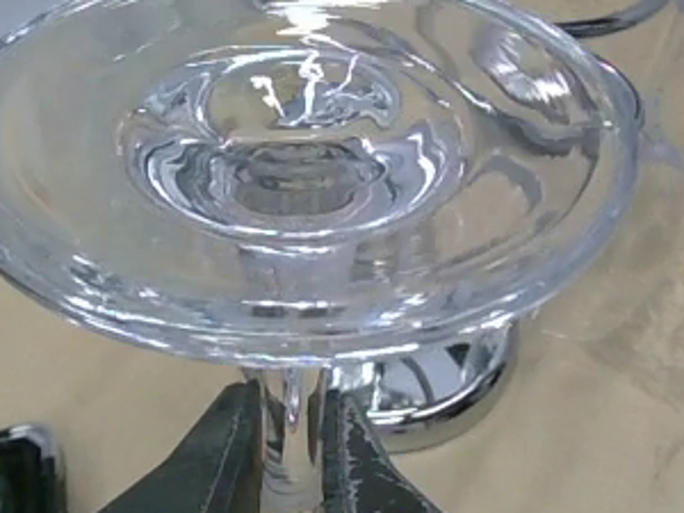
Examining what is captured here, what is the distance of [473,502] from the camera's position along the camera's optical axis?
1.351 feet

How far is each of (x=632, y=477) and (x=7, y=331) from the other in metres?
0.323

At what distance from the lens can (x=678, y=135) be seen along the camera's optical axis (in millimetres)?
577

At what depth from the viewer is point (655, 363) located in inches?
18.28

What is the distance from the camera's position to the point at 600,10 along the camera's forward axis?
0.662 meters

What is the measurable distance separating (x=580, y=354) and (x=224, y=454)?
38.4 cm

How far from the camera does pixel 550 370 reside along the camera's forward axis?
0.459 m

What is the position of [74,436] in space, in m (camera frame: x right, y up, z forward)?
(-0.129, -0.087, 0.426)

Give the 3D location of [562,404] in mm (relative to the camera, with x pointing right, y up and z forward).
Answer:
(111, -75, 447)

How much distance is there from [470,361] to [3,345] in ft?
0.785

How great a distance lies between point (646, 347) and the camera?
0.471 metres

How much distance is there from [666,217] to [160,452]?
12.68 inches

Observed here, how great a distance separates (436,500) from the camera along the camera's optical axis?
1.351ft

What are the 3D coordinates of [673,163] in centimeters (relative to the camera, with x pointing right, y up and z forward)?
(21.0, 5.9, 56.1)

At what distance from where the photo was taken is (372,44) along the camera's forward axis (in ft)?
0.424

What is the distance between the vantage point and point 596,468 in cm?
42.5
